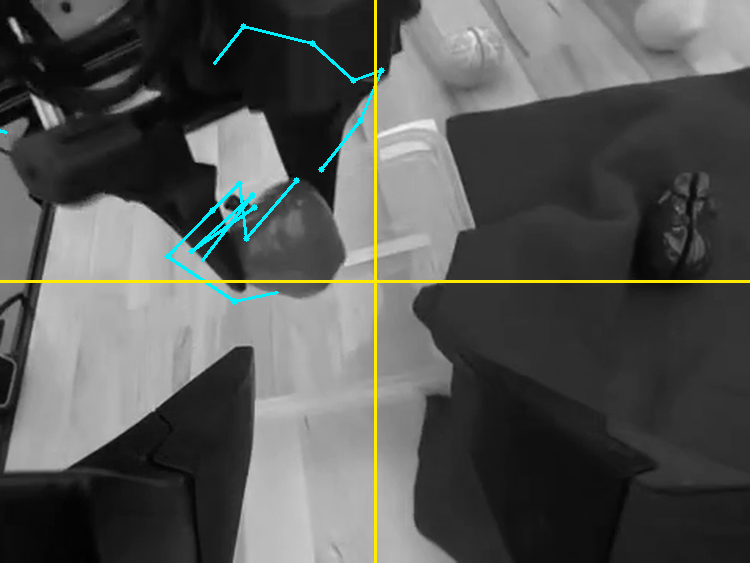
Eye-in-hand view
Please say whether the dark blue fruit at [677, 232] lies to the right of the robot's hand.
yes
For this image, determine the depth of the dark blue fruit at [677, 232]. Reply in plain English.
Its depth is about 26.9 centimetres.
